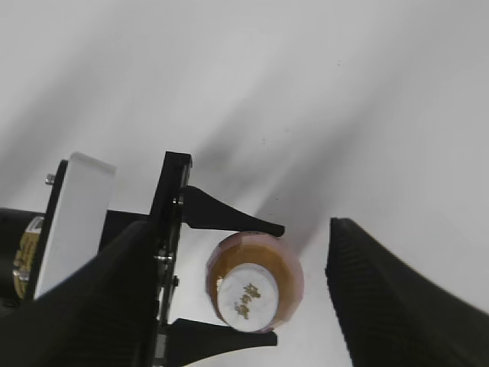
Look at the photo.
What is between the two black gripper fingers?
A round pinkish-brown object with a white top
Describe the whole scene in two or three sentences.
A black robot gripper reaches in from the left over a plain, pale grey surface. Between its open fingers is a round pinkish-brown object with a white circular top. Soft shadows fall across the otherwise empty surface.
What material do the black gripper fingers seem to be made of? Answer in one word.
Plastic
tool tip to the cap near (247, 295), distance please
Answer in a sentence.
It's 6.9 cm.
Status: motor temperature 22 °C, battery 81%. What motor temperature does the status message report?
The motor temperature is reported as 22 °C.
